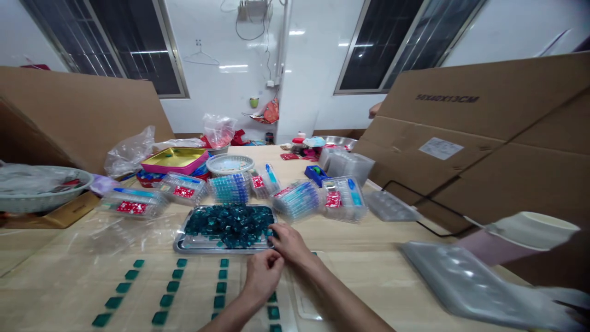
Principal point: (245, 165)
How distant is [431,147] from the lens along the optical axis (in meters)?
0.472

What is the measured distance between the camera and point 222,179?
0.531 m

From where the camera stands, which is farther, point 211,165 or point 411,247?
point 211,165

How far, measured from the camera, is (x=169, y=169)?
2.143 ft

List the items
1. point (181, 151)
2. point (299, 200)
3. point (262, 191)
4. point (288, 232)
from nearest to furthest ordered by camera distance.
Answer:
1. point (288, 232)
2. point (299, 200)
3. point (262, 191)
4. point (181, 151)

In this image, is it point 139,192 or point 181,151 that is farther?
point 181,151

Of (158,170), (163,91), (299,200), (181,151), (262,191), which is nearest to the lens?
(299,200)

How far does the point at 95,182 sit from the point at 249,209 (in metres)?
0.637

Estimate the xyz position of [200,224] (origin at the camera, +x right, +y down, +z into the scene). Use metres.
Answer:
(-0.146, 0.254, 0.467)

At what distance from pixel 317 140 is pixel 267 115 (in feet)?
3.250

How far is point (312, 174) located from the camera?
710mm

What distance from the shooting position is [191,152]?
887 mm

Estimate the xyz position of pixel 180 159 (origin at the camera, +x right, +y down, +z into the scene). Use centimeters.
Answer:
(-40.1, -4.9, 88.1)

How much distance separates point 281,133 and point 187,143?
133.0 cm

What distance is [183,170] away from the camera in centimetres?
64.0

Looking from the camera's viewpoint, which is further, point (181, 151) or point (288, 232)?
point (181, 151)

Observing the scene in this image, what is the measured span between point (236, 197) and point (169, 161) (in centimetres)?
56.9

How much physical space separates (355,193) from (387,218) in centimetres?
20.0

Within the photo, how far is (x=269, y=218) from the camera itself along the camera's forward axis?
47.4cm

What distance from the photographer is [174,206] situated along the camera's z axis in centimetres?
58.1

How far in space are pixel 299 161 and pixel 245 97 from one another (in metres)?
1.424

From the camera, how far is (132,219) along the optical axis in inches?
19.73

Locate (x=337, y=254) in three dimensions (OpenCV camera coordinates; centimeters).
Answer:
(24.8, 31.7, 39.1)
